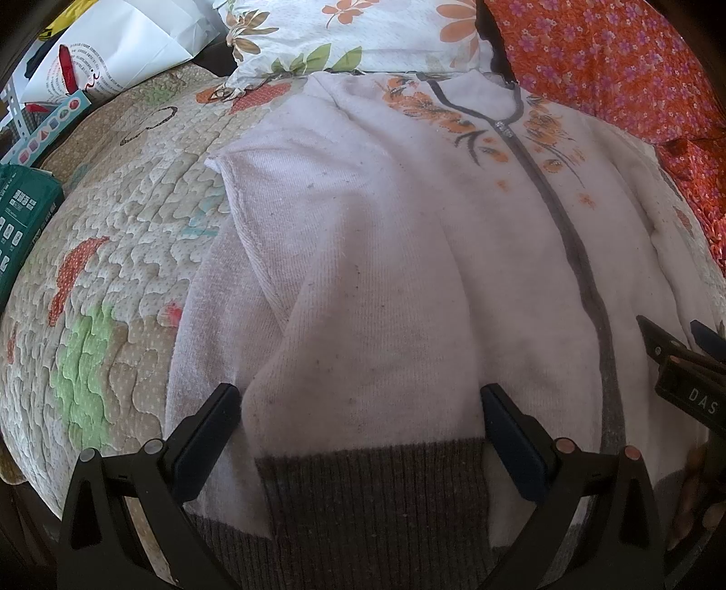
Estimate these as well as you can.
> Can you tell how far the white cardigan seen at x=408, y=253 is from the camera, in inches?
4.9 in.
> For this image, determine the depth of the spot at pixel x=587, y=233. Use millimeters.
Roughly 141 mm from the viewpoint.
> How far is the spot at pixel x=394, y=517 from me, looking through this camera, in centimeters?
Its depth is about 7.2 cm.
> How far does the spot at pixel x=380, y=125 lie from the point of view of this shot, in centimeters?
Maybe 21.0 cm.
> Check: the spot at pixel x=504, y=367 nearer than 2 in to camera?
no
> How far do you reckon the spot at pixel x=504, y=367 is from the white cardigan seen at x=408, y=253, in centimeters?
roughly 6.7 cm
